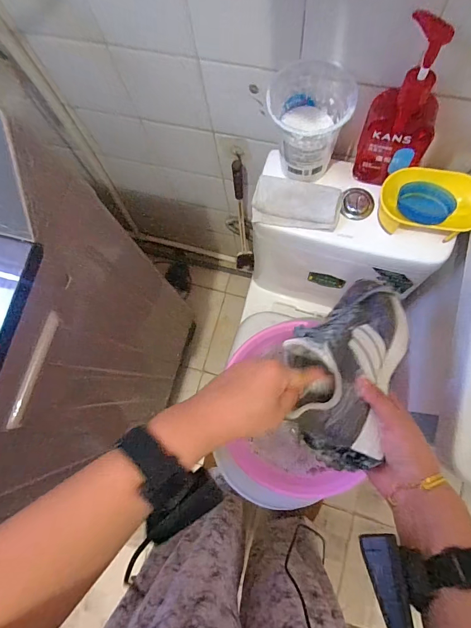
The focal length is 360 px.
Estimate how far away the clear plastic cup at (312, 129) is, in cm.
54.0
